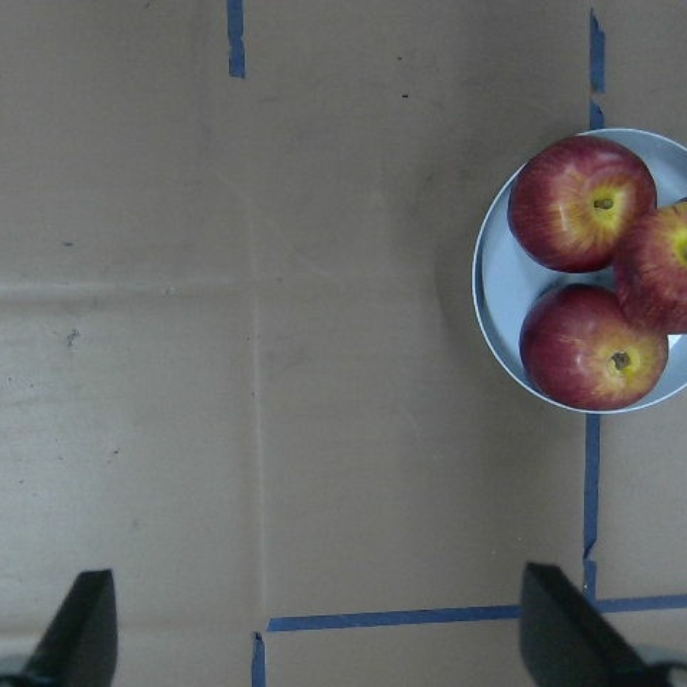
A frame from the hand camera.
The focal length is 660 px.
For the apple located at (581, 192), what's the left/right correction for the gripper? Reply in plain English.
About 159 mm right.
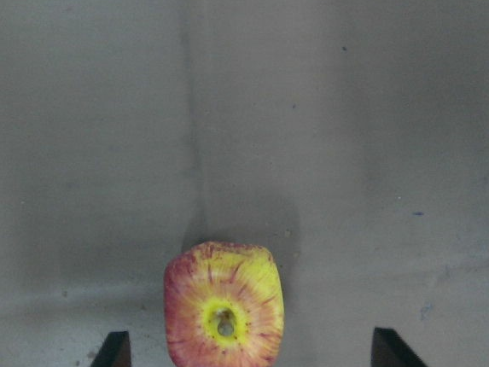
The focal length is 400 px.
For the apple, what's the left/right correction for the gripper? Reply in plain English.
About 10 mm left.
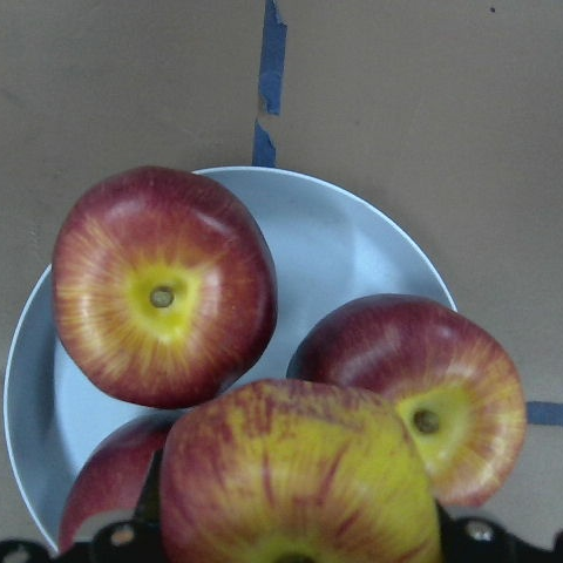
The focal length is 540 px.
For the apple located at (165, 280), what's the left/right correction for the gripper? Reply in plain English.
About 32 mm left.
